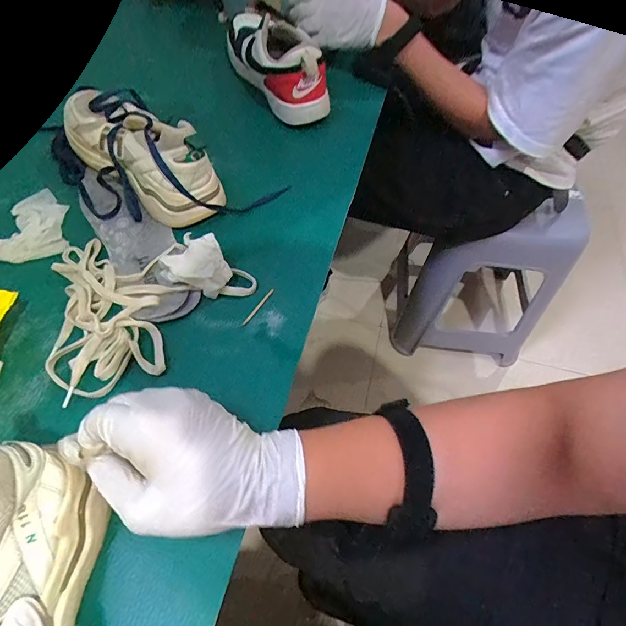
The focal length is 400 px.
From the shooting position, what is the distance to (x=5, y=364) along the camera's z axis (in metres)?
0.354

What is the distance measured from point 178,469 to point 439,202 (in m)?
0.749

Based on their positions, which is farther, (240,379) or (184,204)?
(184,204)

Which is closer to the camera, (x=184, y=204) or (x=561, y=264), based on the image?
(x=184, y=204)

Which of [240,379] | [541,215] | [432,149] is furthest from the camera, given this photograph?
[541,215]

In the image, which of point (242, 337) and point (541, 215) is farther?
point (541, 215)

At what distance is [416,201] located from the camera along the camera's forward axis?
0.846m

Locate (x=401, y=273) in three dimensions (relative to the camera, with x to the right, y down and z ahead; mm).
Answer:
(305, -138, 1395)

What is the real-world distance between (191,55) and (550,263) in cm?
83.7

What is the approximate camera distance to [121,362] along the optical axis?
0.354 metres

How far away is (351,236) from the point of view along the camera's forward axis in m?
1.361

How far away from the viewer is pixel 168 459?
243mm

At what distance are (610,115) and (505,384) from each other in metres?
0.778

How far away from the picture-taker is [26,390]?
1.127 feet

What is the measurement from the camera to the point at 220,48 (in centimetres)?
67.5

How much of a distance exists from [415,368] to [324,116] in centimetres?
82.9

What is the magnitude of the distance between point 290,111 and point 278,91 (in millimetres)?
29

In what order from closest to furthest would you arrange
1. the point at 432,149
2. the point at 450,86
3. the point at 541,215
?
1. the point at 450,86
2. the point at 432,149
3. the point at 541,215

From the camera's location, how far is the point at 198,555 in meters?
0.284

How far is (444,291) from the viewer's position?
4.521 ft

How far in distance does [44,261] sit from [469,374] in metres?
1.090

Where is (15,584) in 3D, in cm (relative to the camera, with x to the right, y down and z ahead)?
(-16.6, 15.1, 22.5)

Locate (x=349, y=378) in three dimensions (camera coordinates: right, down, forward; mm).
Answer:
(105, 190, 1175)
